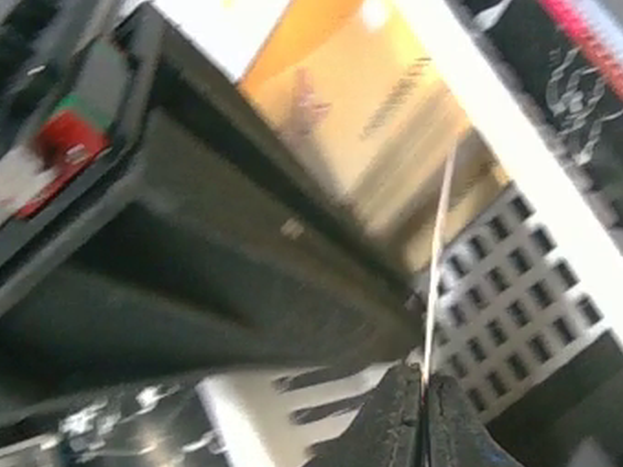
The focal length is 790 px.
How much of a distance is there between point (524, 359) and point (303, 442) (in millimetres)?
54

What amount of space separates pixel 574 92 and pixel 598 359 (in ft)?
0.194

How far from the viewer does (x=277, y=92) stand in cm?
21.0

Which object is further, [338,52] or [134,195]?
[338,52]

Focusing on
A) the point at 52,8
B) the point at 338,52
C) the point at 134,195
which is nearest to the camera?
the point at 134,195

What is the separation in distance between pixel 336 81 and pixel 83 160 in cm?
8.2

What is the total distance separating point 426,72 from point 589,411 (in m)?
0.082

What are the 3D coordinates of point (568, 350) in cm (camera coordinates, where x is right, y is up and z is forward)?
(5.7, -2.6, 16.9)

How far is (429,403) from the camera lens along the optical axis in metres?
0.122

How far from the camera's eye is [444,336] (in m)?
0.196

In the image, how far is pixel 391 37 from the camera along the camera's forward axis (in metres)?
0.181

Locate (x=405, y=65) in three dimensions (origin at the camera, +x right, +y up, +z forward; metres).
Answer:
(0.021, 0.037, 0.177)

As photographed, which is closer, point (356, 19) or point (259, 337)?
point (259, 337)

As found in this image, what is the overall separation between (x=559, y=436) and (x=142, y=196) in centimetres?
10.5

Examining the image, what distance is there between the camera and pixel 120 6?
165mm

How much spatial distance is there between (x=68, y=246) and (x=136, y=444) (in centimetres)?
19.5

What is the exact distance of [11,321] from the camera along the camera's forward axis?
0.143 m

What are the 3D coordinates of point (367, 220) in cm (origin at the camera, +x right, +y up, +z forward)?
(1.4, 0.3, 18.5)

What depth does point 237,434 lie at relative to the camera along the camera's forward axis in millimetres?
177

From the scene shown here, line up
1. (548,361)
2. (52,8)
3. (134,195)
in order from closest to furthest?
(134,195) < (52,8) < (548,361)

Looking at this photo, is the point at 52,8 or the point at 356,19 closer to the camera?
the point at 52,8

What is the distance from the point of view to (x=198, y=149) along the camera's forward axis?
5.68 inches

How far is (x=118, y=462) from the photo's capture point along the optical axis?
31.5cm
